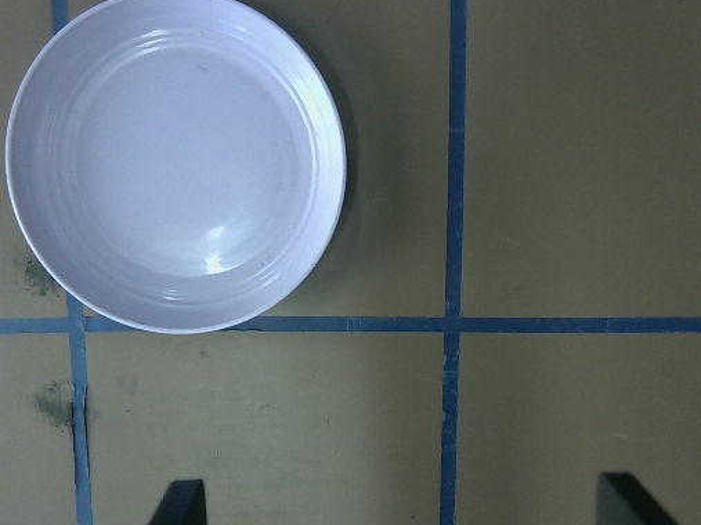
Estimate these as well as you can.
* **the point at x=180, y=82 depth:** 39.0 cm
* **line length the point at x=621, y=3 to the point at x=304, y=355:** 29.2 cm
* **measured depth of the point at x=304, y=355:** 41.3 cm
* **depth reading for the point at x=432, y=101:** 39.3 cm
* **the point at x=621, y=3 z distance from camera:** 38.5 cm
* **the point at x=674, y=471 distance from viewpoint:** 41.9 cm
